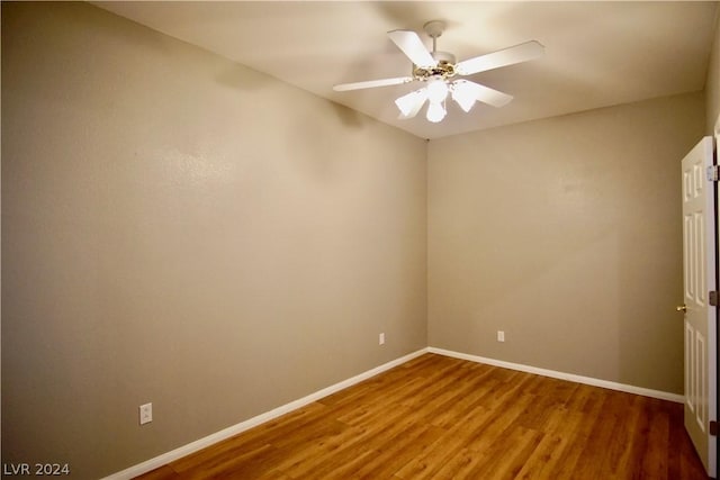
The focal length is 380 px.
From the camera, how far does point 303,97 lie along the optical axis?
127 inches

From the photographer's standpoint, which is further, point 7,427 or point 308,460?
point 308,460

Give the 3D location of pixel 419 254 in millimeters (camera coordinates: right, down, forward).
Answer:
(734, 182, 4668)

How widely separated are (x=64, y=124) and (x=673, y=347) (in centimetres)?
476

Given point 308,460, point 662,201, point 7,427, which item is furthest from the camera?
point 662,201

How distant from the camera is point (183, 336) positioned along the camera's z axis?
247 cm

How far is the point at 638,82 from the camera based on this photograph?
307cm

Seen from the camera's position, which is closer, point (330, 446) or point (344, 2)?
point (344, 2)

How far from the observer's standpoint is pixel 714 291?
2156 millimetres

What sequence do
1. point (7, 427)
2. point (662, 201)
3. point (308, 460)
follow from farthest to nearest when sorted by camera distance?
point (662, 201), point (308, 460), point (7, 427)

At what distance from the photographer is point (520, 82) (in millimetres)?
3064

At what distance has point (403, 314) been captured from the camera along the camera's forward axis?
4.42 metres

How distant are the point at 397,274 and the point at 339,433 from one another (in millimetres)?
1968

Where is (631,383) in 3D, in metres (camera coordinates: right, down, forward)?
(2.51, 1.33, 3.48)

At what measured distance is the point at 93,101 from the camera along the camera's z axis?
2.09 meters

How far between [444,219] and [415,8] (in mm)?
2872

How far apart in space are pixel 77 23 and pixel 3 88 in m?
0.53

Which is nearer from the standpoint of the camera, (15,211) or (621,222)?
(15,211)

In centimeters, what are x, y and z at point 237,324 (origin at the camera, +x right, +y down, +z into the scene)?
(-90, 62, 276)

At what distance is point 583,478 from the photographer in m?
2.23

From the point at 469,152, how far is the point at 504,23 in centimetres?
233

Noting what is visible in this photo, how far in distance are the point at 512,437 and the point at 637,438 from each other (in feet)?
2.88

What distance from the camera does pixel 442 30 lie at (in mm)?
2291
